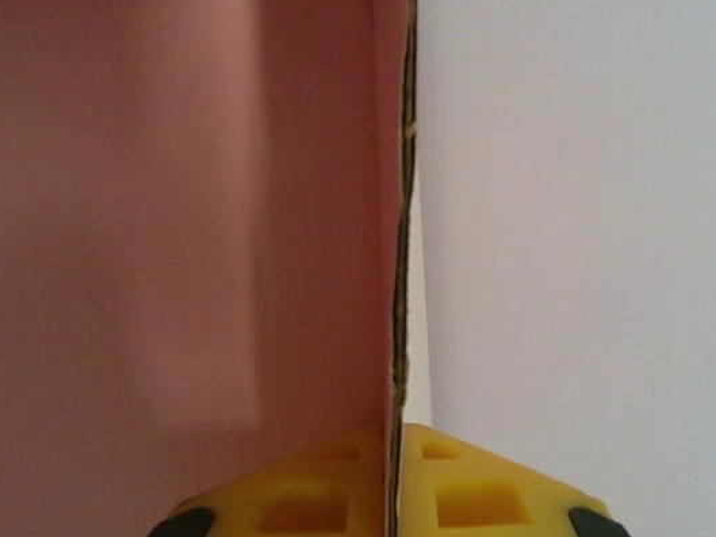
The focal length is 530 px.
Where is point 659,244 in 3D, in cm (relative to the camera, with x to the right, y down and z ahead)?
(23.9, -1.9, 40.4)

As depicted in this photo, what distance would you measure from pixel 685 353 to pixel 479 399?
0.18 meters

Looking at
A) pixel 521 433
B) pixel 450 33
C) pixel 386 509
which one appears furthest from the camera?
pixel 521 433

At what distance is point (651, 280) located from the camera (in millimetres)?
414

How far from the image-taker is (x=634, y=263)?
1.365ft

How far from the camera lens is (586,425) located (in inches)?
18.74

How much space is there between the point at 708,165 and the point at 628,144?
5.8cm

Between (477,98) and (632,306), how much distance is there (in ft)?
0.71

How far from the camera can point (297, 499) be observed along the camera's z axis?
0.07 m

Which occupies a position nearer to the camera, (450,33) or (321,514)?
(321,514)

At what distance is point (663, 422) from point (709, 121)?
10.00 inches

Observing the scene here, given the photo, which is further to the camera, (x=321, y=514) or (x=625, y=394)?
(x=625, y=394)

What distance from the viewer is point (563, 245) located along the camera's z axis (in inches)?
17.15

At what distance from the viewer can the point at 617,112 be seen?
0.39 meters

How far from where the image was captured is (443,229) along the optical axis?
0.47 m

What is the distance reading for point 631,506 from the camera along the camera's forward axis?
481 mm

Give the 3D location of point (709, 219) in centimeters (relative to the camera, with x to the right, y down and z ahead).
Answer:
(26.7, -3.7, 38.3)
